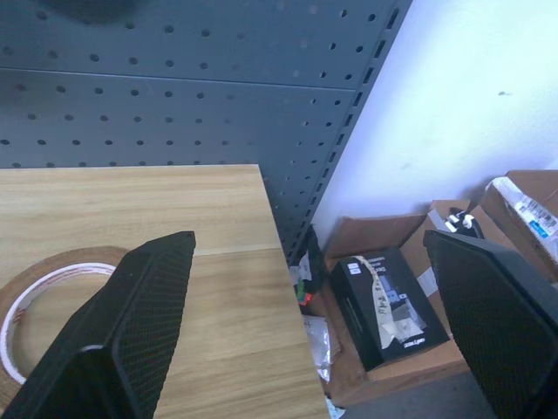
viewer distance to the cardboard box at column 392, row 305 = 72.6 centimeters.
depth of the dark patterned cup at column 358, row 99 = Not visible.
depth order the spot at column 286, row 331 vs the spot at column 483, row 369 - farther = The spot at column 286, row 331.
